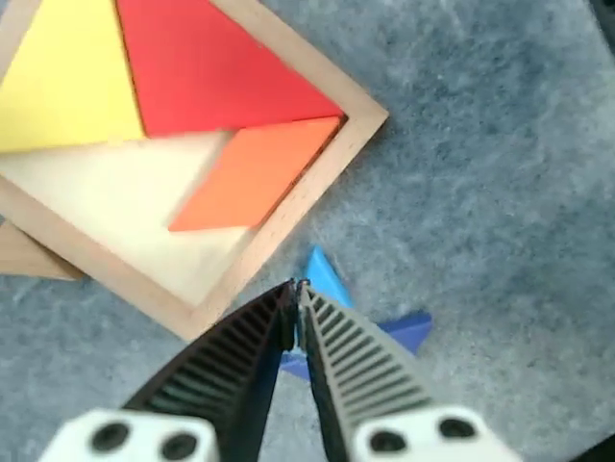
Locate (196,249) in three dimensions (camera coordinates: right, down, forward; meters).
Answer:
(-0.044, 0.008, 0.174)

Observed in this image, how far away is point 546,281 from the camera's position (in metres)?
0.167

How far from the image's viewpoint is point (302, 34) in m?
0.147

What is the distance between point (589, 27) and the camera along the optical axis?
13.8 centimetres

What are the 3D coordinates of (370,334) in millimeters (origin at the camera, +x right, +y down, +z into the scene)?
(15, 24, 100)

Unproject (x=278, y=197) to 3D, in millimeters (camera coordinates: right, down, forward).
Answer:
(-10, -12, 155)

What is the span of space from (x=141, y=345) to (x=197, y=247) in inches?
2.22

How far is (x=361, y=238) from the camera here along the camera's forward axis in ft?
0.550

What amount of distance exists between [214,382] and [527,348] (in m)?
0.140

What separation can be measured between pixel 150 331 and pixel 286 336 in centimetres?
9.5

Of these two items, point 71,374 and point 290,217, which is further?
point 71,374

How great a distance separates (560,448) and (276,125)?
0.184 m

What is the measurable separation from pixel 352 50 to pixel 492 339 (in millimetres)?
124

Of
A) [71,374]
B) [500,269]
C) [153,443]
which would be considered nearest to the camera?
[153,443]

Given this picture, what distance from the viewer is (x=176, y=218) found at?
162 mm

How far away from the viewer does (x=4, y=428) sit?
0.216 meters

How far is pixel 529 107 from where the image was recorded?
0.482 feet

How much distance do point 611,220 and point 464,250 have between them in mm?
52

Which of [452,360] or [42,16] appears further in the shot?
[452,360]

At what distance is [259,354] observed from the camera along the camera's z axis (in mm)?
99

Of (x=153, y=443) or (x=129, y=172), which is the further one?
(x=129, y=172)

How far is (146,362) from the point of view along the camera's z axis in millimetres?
196

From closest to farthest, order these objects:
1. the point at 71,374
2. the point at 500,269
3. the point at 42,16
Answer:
the point at 42,16, the point at 500,269, the point at 71,374
